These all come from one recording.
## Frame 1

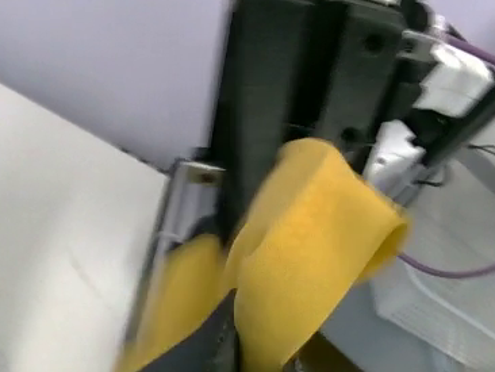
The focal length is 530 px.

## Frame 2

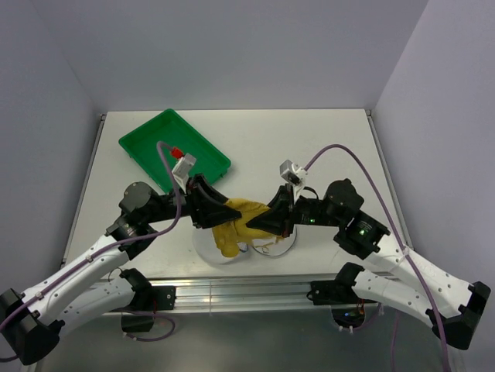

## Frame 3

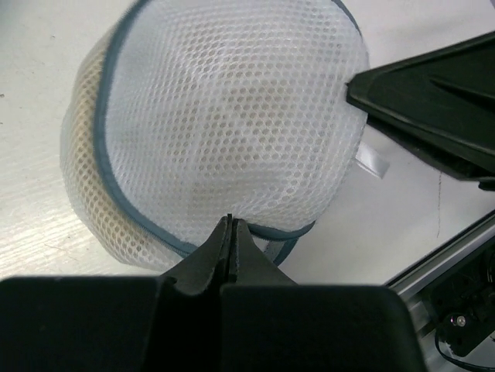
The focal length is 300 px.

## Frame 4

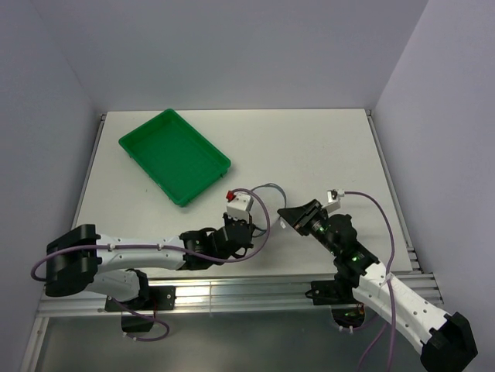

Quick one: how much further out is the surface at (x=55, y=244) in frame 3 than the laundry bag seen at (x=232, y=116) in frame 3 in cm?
7.4 cm
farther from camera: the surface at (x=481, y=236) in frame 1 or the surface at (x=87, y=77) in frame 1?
the surface at (x=481, y=236) in frame 1
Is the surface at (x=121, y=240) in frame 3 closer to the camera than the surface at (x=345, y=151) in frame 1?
yes
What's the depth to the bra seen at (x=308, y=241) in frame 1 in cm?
11.3 cm
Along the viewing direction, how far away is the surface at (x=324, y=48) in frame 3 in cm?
14.8 cm
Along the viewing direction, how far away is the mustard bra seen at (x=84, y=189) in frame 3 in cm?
17.1 cm
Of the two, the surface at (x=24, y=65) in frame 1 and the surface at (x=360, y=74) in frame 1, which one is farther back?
the surface at (x=24, y=65) in frame 1
